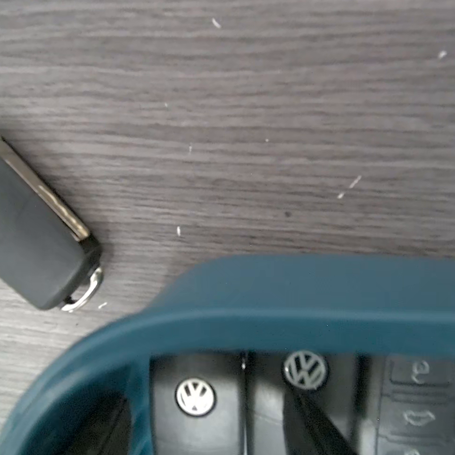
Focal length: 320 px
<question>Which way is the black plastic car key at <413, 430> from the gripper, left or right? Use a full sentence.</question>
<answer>Horizontally, the black plastic car key at <413, 430> is offset from the gripper to the right.</answer>
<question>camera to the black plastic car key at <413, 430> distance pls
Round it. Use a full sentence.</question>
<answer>The camera sees the black plastic car key at <413, 430> at a depth of 9 cm.</answer>
